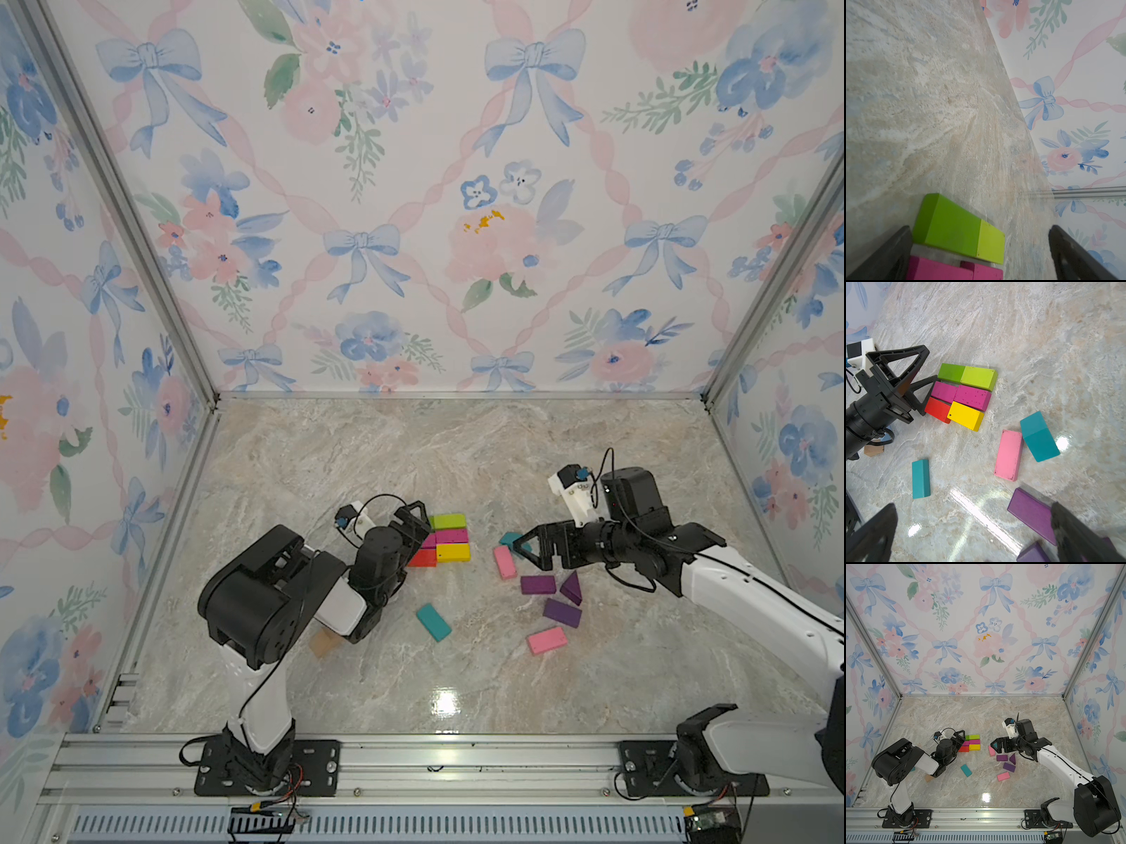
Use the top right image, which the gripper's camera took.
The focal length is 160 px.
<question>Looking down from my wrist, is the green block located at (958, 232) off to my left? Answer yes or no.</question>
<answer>Yes.</answer>
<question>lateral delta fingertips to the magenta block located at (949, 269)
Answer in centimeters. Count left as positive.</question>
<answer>2.1</answer>
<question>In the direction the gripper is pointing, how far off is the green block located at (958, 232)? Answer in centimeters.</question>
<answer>1.4</answer>
